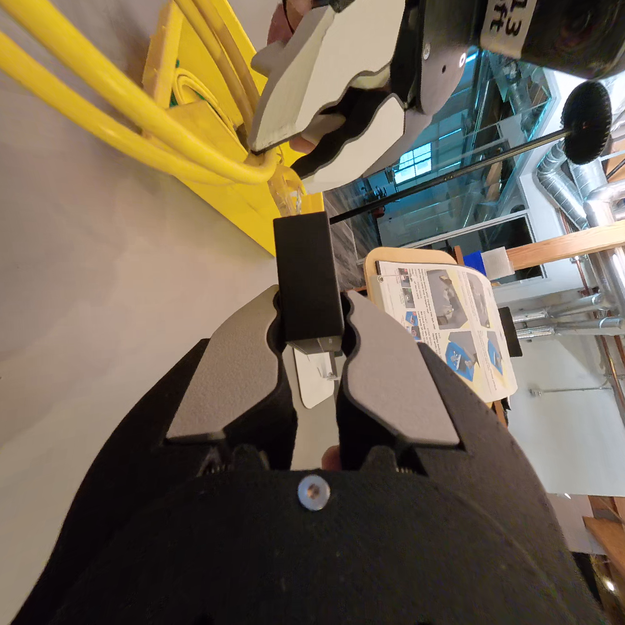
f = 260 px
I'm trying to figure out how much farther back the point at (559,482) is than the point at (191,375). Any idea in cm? Close to 354.9 centimeters.
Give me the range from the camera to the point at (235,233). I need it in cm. Roughly 41.0 centimeters.
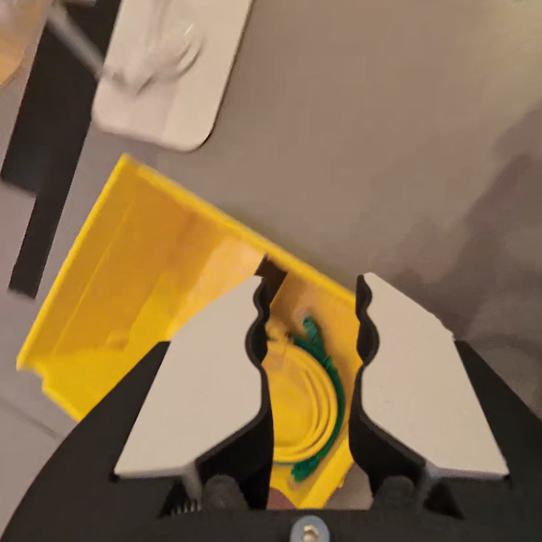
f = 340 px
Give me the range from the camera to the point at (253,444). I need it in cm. Roughly 6.8 centimeters.
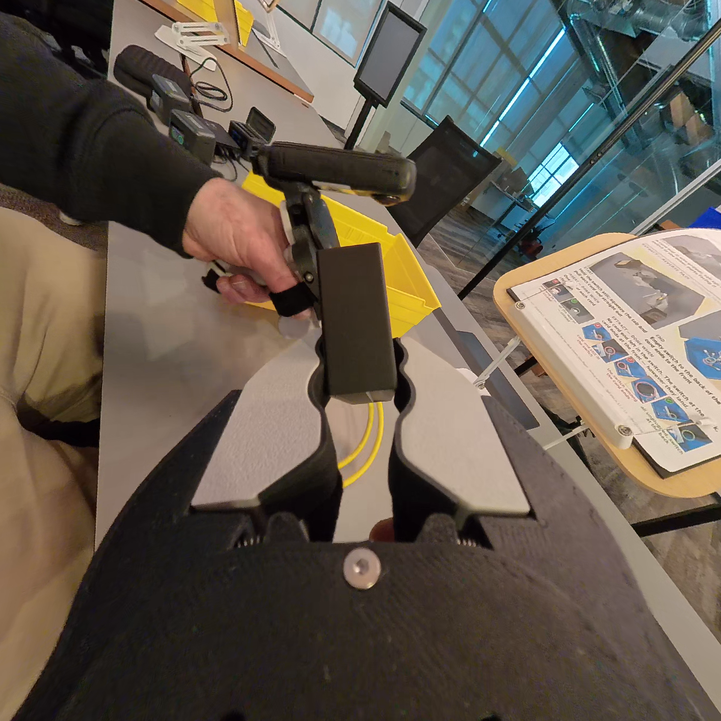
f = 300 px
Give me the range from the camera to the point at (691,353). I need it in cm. Roughly 35.8 centimeters.
